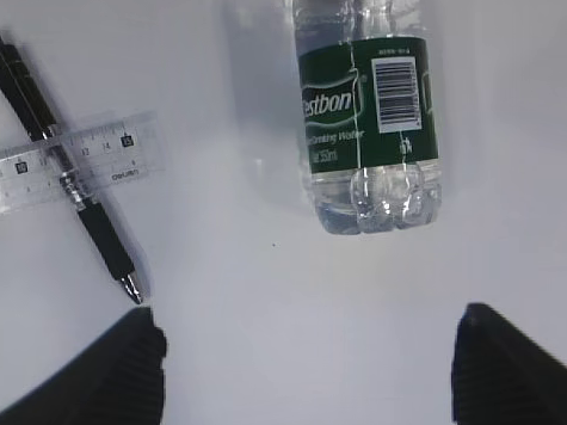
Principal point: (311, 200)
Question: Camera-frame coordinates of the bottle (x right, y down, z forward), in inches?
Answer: (0.8, -2.5, 9.7)

